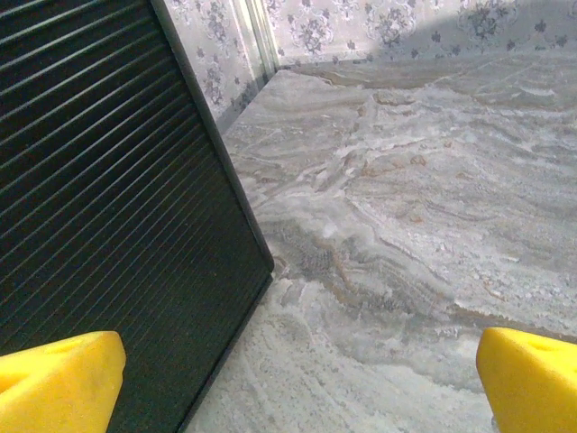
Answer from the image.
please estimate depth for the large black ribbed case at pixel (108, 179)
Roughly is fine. Around 13 cm.
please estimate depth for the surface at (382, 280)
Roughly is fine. Around 24 cm.
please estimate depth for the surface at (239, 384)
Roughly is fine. Around 21 cm.
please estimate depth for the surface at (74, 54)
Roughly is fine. Around 11 cm.
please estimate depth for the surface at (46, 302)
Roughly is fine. Around 11 cm.
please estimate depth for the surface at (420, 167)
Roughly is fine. Around 31 cm.
